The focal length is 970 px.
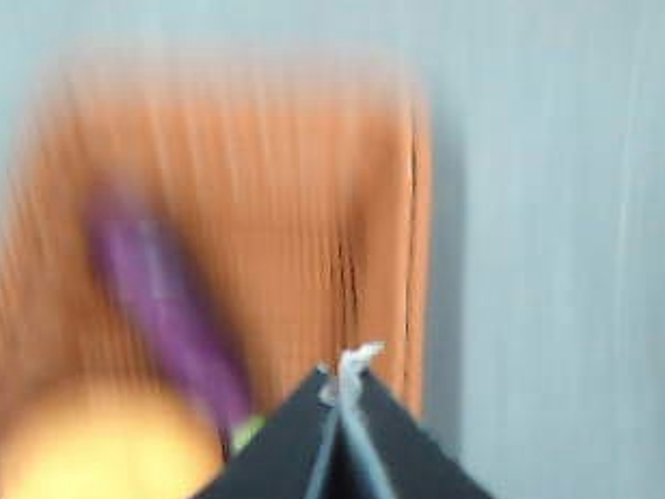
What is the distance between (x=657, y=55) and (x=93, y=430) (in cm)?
37.1

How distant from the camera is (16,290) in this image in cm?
43.4

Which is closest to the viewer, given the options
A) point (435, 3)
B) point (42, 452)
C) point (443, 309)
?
point (42, 452)

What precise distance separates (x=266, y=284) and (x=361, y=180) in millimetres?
73

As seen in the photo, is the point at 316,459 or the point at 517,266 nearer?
the point at 316,459

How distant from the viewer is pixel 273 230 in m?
0.500

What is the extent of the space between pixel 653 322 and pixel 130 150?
27.4cm

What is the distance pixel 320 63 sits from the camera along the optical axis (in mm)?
562

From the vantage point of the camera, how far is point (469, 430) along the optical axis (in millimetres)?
451

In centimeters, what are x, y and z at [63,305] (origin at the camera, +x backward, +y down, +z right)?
(-46.2, 2.6, -12.6)

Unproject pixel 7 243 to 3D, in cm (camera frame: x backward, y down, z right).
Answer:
(-44.0, -0.3, -14.5)

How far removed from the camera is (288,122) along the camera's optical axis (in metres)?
0.483

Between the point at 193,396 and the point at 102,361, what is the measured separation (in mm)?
73

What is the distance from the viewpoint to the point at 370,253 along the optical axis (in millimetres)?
477

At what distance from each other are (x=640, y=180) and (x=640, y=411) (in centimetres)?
12.8

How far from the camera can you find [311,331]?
0.472 meters

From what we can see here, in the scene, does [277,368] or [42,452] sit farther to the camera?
[277,368]

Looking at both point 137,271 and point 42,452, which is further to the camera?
point 137,271

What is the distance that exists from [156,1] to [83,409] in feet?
0.956

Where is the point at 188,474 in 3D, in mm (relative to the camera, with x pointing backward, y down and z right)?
(-385, 87, -56)

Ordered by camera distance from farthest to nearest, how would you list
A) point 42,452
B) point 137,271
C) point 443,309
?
1. point 443,309
2. point 137,271
3. point 42,452

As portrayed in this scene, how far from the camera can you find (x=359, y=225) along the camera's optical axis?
499 mm

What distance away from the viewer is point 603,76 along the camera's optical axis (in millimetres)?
545
